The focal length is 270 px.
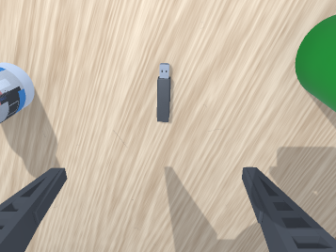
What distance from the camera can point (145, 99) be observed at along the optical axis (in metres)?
0.251

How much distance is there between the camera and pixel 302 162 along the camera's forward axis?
10.51 inches

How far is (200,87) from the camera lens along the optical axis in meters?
0.242

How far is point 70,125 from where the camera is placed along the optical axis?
0.267 m

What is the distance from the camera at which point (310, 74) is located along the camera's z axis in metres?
0.197
